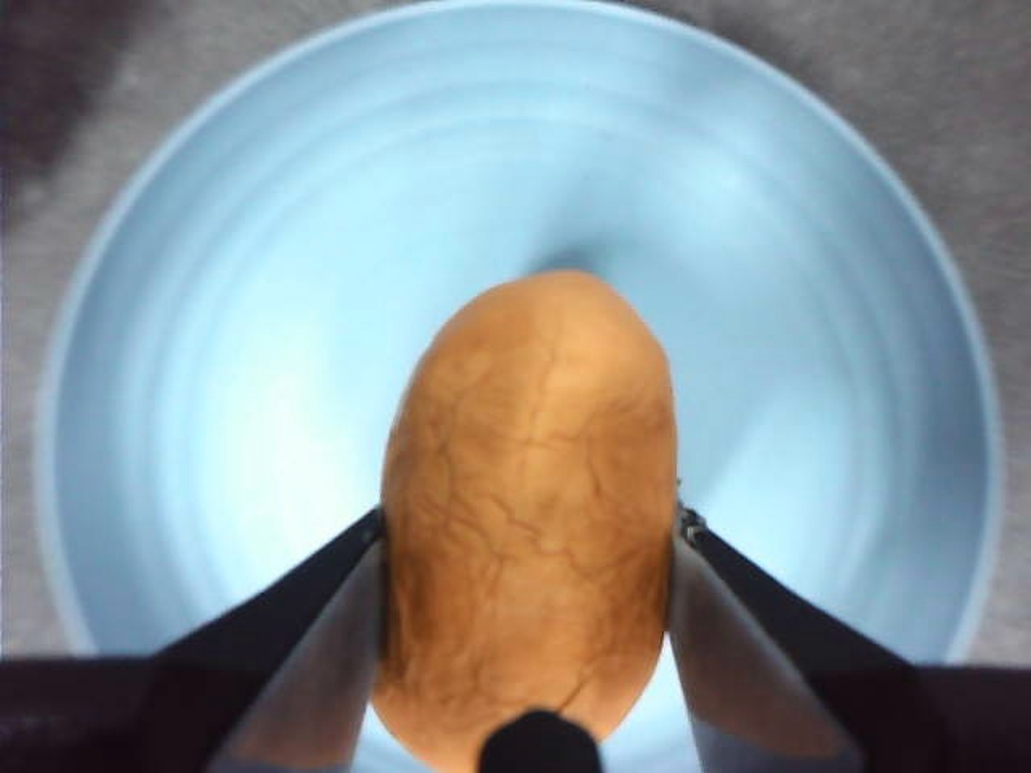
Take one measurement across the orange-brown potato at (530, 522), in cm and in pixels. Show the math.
True size ≈ 4.6 cm
Opposite edges: (387, 517), (669, 527)
Size in pixels = √((669 − 387)² + (527 − 517)²) = 282 px
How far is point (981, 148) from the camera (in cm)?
16.5
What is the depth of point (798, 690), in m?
0.08
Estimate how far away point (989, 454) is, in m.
0.15
